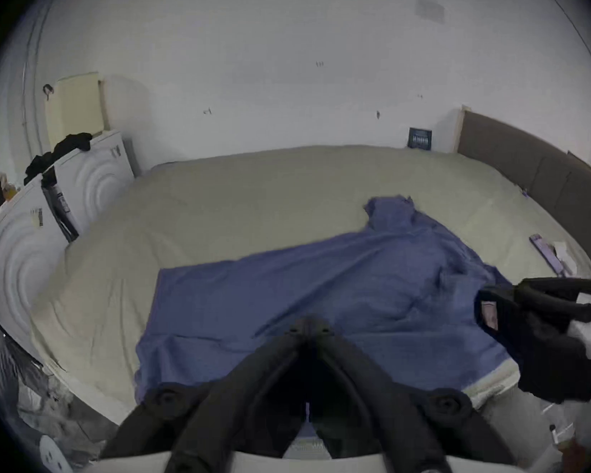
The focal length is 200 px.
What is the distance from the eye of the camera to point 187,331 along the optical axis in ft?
0.878

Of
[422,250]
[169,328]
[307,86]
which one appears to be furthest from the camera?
[307,86]

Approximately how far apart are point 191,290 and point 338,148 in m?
0.945

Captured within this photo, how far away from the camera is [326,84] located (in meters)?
0.878

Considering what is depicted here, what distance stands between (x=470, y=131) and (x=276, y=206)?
49.20 inches

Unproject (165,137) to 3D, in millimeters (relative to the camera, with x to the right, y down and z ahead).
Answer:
(-842, -621, 1029)

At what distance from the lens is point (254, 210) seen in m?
0.523

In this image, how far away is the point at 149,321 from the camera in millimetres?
280

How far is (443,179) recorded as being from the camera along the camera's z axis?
24.95 inches

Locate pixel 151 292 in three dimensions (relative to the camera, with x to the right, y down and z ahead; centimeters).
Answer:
(-28.7, 11.0, 33.2)

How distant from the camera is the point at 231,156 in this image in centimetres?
100.3

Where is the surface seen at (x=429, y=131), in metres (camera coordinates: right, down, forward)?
(0.845, -0.680, 0.991)

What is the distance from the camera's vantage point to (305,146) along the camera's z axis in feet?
3.334

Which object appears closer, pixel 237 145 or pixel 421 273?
pixel 421 273

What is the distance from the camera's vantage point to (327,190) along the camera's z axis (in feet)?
1.937

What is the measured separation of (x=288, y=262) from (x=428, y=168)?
76.6 centimetres

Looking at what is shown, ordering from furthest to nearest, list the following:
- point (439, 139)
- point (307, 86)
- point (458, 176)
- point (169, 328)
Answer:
point (439, 139)
point (307, 86)
point (458, 176)
point (169, 328)

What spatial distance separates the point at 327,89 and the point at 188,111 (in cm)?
81.0

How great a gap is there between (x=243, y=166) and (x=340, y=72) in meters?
0.729

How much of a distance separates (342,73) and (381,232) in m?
0.972

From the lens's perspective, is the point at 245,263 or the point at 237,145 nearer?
the point at 245,263

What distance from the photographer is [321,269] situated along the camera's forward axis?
0.339m
